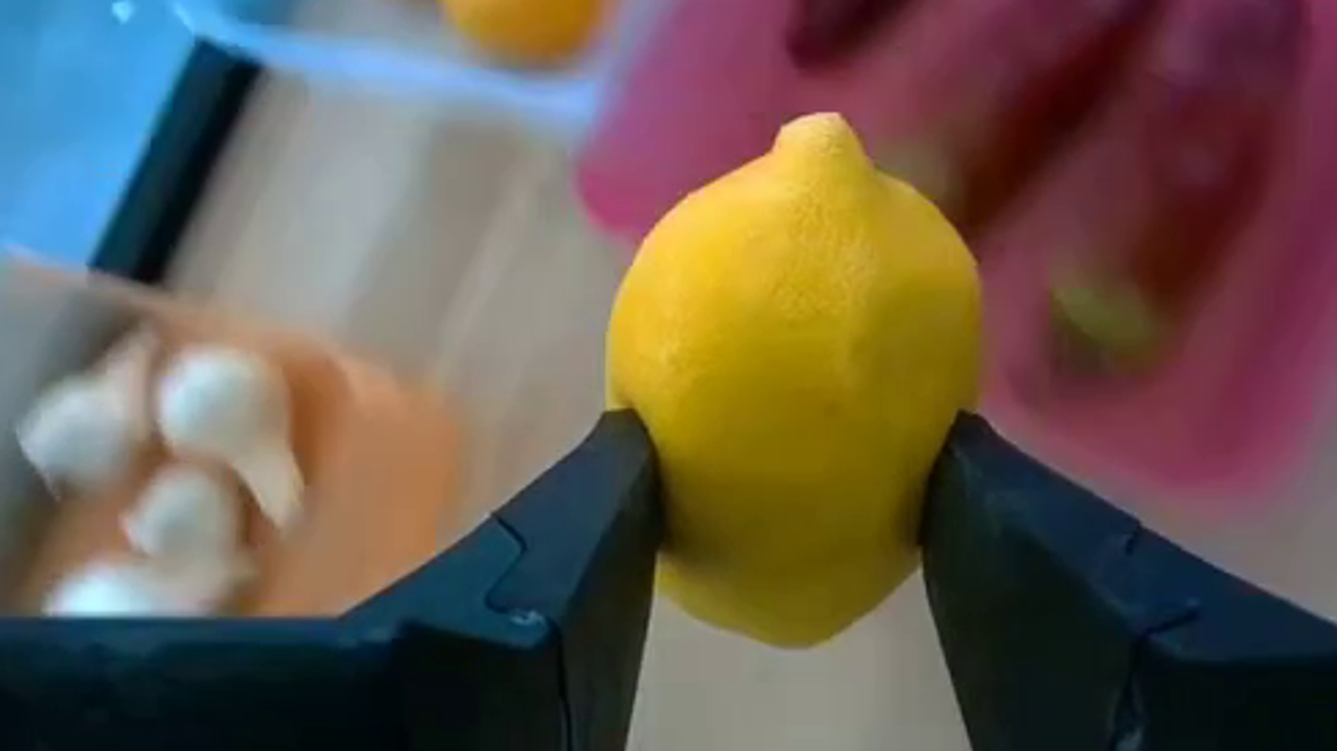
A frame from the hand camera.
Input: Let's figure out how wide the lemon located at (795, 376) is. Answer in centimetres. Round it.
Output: 4
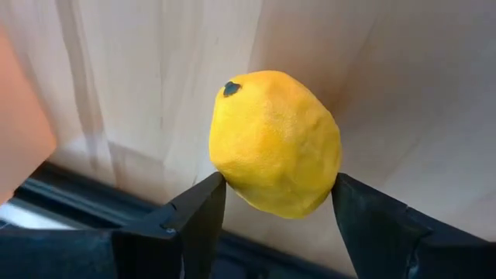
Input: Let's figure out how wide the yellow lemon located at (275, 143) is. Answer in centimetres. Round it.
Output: 6
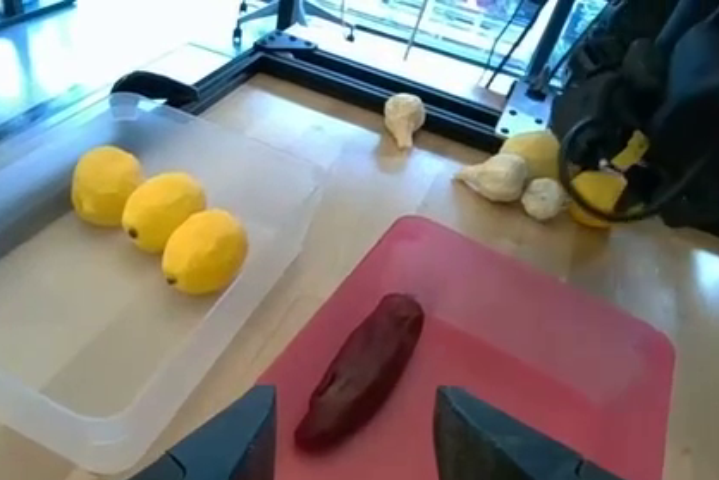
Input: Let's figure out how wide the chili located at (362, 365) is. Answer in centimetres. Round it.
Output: 4
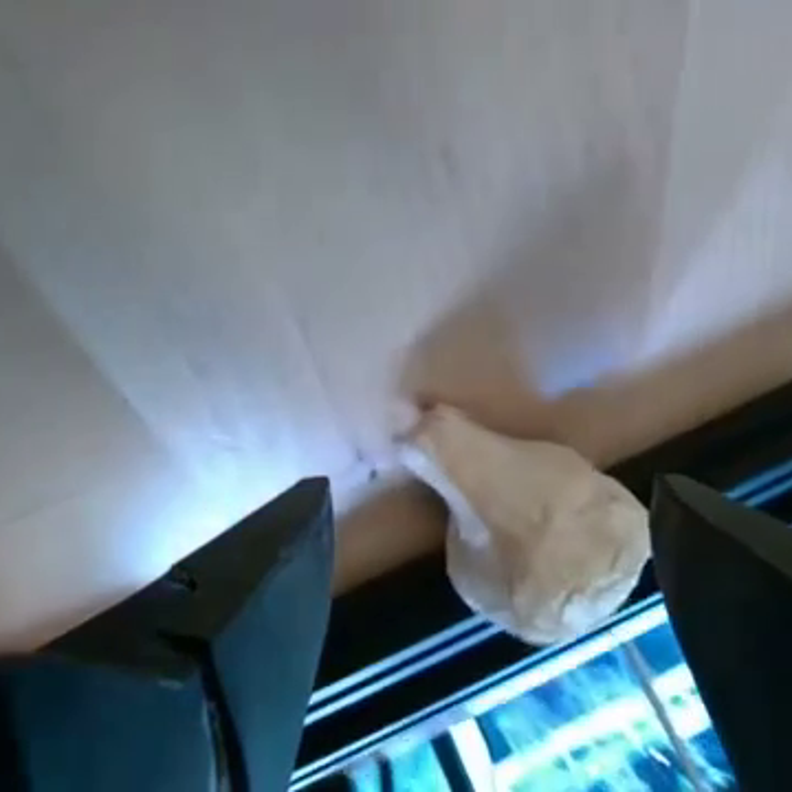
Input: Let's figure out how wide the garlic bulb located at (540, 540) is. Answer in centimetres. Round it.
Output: 4
